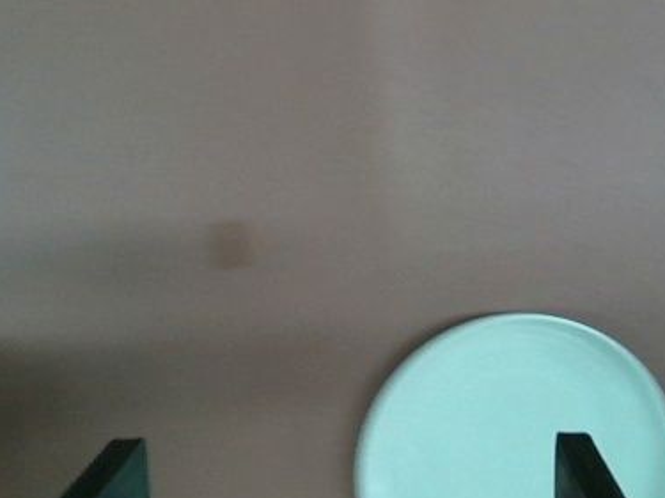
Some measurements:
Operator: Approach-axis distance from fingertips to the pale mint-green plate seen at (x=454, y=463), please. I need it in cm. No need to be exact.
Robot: 26 cm.
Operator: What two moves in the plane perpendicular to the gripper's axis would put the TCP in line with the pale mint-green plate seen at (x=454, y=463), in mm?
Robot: Right: 45 mm, down: 135 mm.
